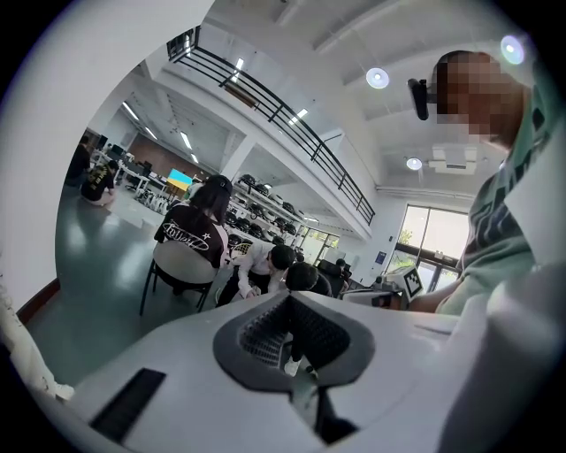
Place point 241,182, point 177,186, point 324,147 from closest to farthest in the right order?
point 241,182 < point 324,147 < point 177,186

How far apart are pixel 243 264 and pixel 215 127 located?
11.203 feet

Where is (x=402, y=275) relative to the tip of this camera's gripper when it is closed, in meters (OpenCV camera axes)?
(0.239, 0.053, 0.109)

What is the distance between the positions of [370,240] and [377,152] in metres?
3.638

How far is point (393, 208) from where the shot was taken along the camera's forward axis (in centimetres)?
459.4

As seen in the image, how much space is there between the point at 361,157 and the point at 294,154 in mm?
3221

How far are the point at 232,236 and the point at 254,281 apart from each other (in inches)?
56.30

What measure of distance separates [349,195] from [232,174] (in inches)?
146.53

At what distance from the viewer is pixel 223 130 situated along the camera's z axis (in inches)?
104.10

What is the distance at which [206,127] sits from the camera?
108.21 inches

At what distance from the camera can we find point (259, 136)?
2277mm

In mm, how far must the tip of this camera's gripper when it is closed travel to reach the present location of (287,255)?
902

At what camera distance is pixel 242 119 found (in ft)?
6.731

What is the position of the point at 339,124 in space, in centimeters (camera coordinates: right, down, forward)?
(174.2, -330.7, 358.0)

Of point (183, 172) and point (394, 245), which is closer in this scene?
point (394, 245)

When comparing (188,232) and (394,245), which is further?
(394,245)

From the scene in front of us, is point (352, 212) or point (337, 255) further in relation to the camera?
point (337, 255)

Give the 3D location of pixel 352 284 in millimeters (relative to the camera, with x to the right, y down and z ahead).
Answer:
(2607, 2324, 4662)

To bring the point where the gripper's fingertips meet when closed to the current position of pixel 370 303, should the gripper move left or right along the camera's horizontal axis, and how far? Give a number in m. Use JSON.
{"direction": "right", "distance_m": 0.163}

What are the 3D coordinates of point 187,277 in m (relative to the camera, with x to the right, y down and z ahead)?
(-0.600, 0.321, 0.681)

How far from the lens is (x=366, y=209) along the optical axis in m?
4.700

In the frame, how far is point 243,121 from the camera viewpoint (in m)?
2.070

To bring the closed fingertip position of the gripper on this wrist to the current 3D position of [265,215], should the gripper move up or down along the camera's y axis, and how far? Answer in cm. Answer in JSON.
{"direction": "up", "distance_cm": 26.8}

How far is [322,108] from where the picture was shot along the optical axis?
3509 millimetres

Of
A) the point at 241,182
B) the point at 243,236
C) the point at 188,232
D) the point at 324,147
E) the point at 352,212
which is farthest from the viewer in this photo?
the point at 352,212

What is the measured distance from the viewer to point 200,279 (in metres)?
0.743

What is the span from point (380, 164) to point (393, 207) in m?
1.942
